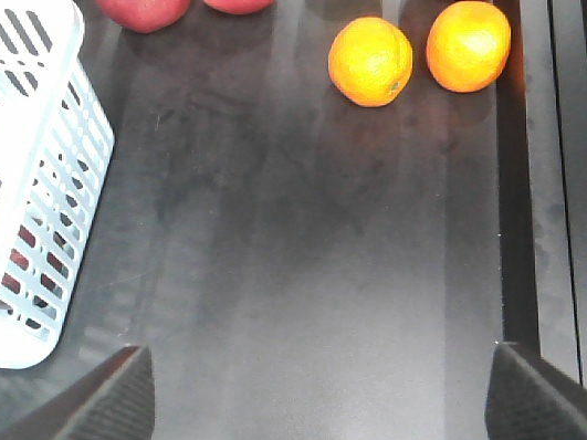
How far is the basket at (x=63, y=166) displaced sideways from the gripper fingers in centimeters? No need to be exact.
left 18
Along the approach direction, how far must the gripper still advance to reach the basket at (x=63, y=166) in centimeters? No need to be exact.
29
